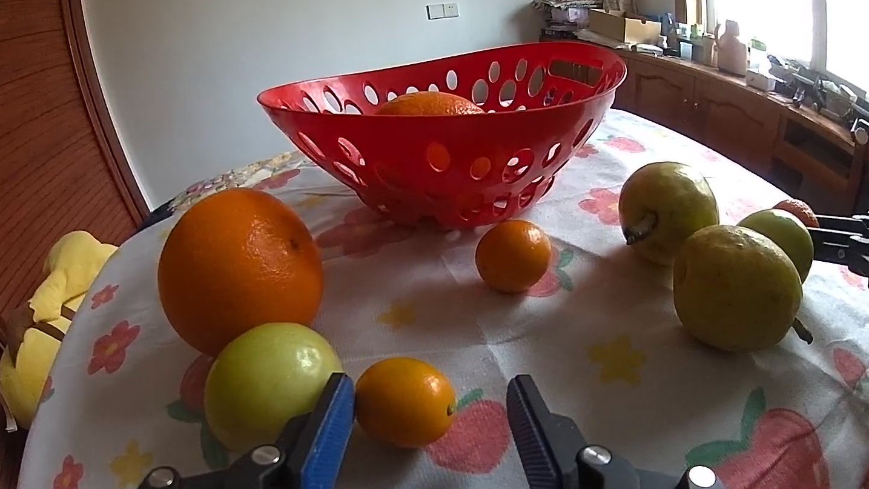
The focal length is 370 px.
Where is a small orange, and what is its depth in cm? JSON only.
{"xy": [405, 402], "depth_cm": 11.2}
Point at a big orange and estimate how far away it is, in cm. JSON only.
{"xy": [240, 268], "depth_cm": 12.4}
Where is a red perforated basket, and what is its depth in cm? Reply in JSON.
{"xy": [302, 123], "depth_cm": 15.6}
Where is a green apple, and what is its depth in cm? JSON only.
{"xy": [272, 383], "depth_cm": 9.6}
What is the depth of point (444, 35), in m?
1.693
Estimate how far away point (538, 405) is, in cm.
9.1
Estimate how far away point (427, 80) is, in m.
0.315
